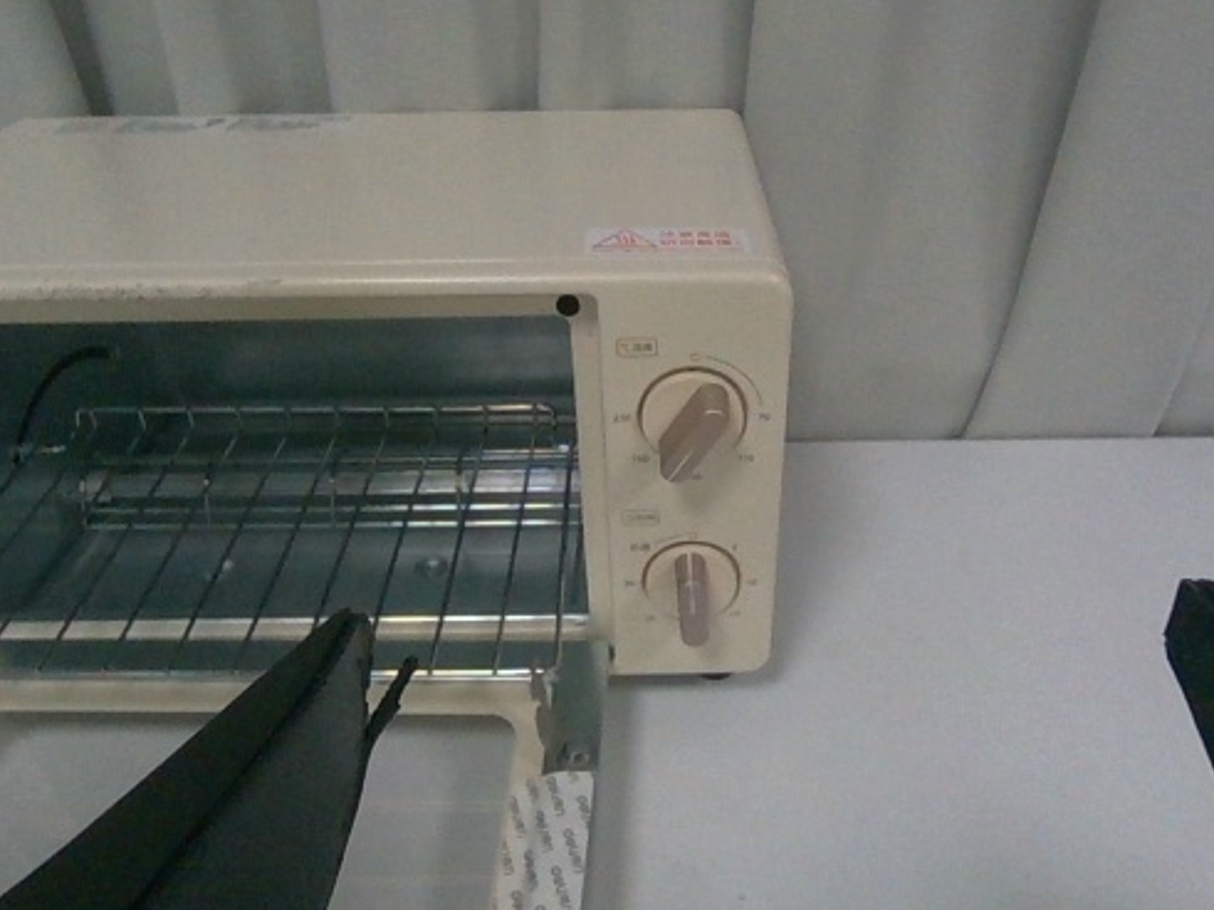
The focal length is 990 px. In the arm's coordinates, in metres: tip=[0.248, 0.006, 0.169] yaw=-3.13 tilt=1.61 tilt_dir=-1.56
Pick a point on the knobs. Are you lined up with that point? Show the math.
Knobs: at (698, 429)
Going straight down, the gripper lands: below the picture
Gap right in the picture ≈ 0.005 m
Gap up in the picture ≈ 0.206 m
Picture right, in the arm's axes = (cos(yaw), sin(yaw)) = (cos(-3.13), sin(-3.13)) = (-1.000, -0.012)
Picture up, in the arm's axes = (-sin(yaw), cos(yaw)) = (0.012, -1.000)
Move = gap right × picture right + gap up × picture up = 0.005 × (-1.000, -0.012) + 0.206 × (0.012, -1.000) = (-0.003, -0.206) m
New position = tip + move = (0.248, 0.006) + (-0.003, -0.206) = (0.245, -0.200) m
Length of the move = √((-0.003)² + (-0.206)²) = 0.206 m
Lined up (within 0.02 m)? 0.206 ≥ 0.02, so no
